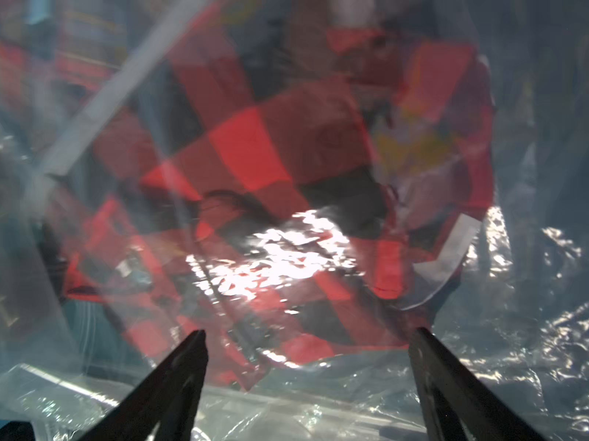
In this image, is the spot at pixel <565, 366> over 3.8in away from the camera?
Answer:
Yep.
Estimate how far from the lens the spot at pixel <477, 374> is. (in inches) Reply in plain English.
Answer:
The spot at pixel <477, 374> sits 7.1in from the camera.
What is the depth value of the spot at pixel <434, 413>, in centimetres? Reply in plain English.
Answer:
In this image, the depth of the spot at pixel <434, 413> is roughly 8.1cm.
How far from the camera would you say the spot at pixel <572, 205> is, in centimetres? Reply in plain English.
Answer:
The depth of the spot at pixel <572, 205> is 13.0cm.
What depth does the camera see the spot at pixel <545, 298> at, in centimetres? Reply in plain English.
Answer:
From the lens, the spot at pixel <545, 298> is about 14.9cm away.
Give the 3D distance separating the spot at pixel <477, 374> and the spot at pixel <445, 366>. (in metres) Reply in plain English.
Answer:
The Euclidean distance from the spot at pixel <477, 374> to the spot at pixel <445, 366> measures 0.155m.
